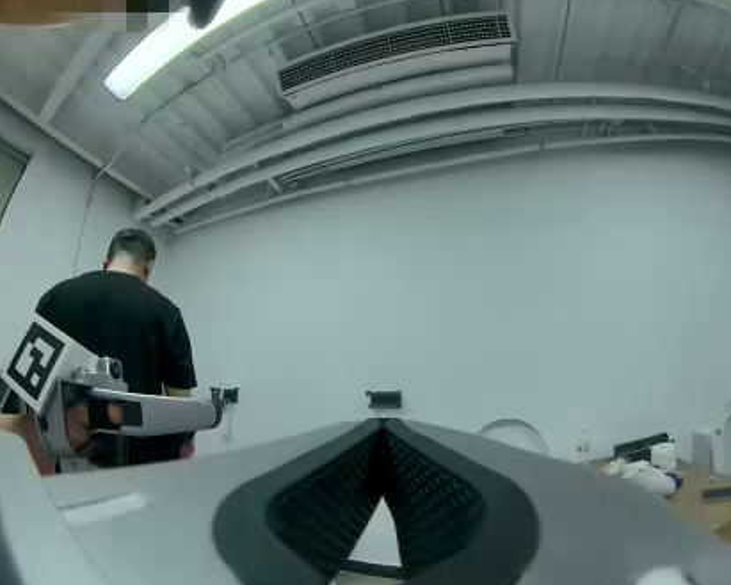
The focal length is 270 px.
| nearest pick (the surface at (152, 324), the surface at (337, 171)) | The surface at (152, 324). |
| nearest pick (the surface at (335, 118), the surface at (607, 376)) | The surface at (607, 376). |
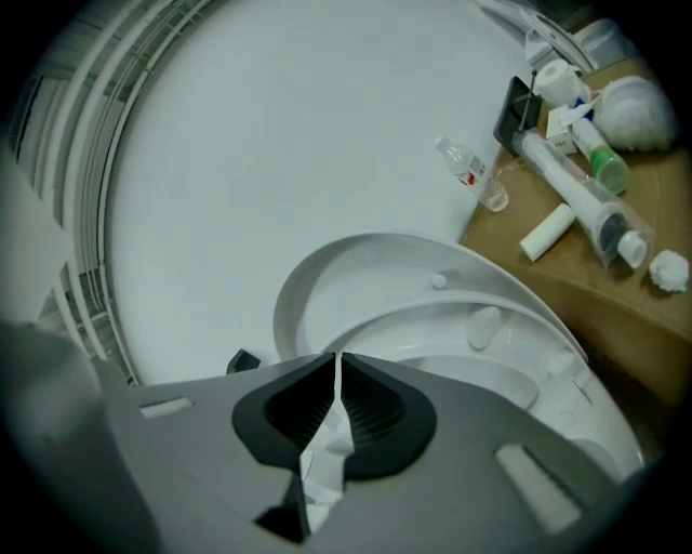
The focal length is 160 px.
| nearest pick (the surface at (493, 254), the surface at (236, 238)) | The surface at (493, 254). |
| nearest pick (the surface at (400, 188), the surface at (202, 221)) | The surface at (400, 188). |
